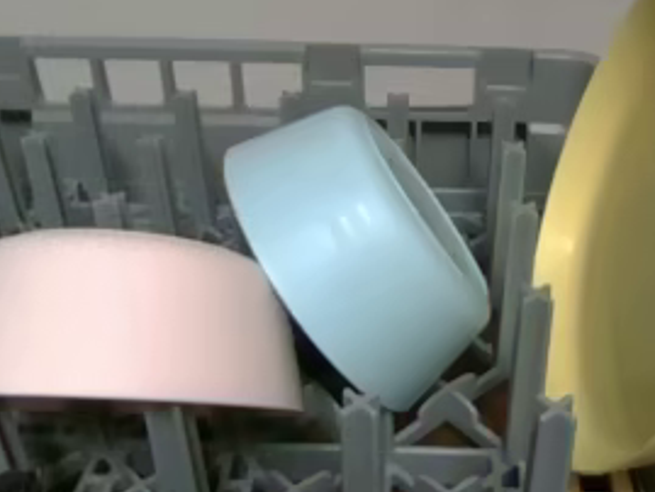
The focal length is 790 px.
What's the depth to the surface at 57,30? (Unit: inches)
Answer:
~23.3 in
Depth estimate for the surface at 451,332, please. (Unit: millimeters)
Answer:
~265 mm
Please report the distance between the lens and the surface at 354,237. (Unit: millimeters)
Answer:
~248 mm
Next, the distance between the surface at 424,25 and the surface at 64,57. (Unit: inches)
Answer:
~10.0 in
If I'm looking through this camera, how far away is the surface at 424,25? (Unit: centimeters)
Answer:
~57.8 cm
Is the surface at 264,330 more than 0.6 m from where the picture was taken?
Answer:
No
